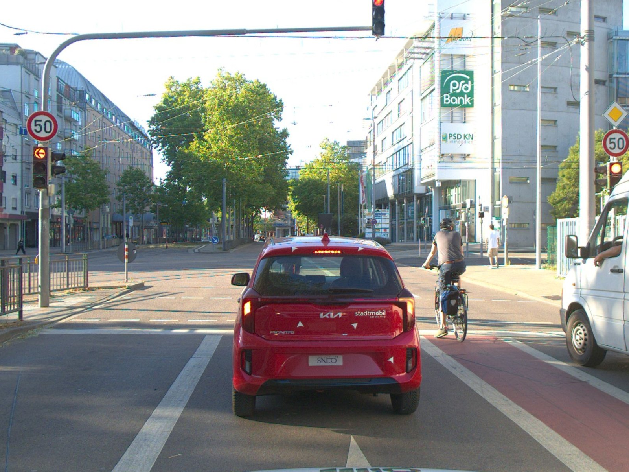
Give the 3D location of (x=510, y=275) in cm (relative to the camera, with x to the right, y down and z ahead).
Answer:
(702, 136, 2258)

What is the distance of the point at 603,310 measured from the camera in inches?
288

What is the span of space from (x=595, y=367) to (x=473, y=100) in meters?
62.3

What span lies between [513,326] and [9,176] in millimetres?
73961

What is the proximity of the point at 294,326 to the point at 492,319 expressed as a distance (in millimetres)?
7602

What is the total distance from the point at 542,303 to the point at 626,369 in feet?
25.1

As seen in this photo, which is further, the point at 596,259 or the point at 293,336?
the point at 596,259

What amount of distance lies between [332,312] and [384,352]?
53cm

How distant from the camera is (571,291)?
8205mm

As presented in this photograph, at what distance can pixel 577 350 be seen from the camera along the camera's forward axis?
7.96 meters

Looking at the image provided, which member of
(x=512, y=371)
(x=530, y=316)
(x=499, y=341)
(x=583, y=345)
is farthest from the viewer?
(x=530, y=316)

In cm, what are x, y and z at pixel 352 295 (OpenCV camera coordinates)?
(30, 46, 512)

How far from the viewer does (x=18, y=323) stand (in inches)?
422

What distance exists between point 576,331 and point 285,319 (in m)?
4.70

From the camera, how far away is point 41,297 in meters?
15.5

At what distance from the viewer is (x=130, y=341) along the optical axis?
9131 millimetres

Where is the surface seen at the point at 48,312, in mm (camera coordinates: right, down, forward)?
(-5043, 1393, 12254)

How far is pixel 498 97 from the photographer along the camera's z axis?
2518 inches

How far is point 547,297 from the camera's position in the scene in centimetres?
1620

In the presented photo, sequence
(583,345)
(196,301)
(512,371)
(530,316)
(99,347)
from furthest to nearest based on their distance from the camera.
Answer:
(196,301), (530,316), (99,347), (583,345), (512,371)

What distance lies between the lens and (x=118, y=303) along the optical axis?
14079 mm

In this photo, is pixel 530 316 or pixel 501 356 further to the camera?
pixel 530 316

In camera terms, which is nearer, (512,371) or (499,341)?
(512,371)
